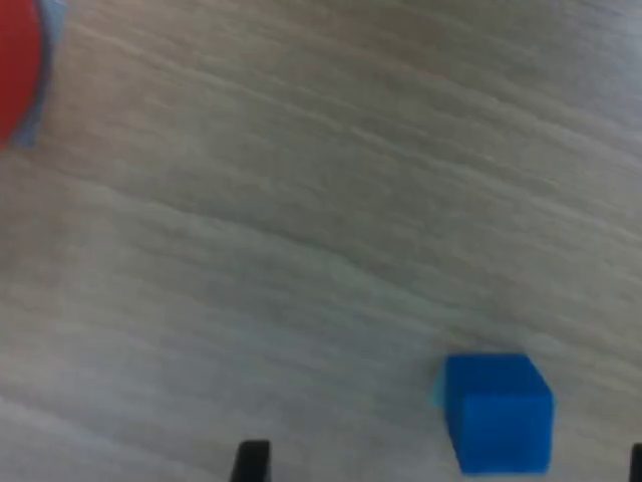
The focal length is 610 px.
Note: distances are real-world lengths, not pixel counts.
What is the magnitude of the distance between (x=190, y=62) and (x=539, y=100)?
0.101 meters

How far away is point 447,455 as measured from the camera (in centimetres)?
20.6

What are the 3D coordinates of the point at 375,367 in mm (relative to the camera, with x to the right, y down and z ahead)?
(18, 40, 199)

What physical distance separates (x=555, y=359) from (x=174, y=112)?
0.462 feet

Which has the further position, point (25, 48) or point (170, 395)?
point (170, 395)

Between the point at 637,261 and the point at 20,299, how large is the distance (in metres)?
0.192

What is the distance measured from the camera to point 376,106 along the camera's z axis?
0.587 ft

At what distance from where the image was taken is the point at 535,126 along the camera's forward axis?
0.179 m

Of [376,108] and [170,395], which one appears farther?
[170,395]

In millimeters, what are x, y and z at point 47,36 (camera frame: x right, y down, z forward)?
(-77, -58, 176)

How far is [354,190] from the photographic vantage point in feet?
0.607

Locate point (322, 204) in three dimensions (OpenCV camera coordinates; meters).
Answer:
(0.001, -0.012, 0.186)

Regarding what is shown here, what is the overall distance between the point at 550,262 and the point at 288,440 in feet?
0.336

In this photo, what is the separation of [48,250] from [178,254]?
40mm

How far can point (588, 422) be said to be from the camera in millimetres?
202

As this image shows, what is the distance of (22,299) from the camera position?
195mm

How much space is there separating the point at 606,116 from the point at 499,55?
0.118ft

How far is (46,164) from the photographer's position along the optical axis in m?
0.185

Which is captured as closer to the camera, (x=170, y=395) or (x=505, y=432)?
(x=505, y=432)

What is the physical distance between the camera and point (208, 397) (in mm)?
203

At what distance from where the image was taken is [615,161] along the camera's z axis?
0.181 meters
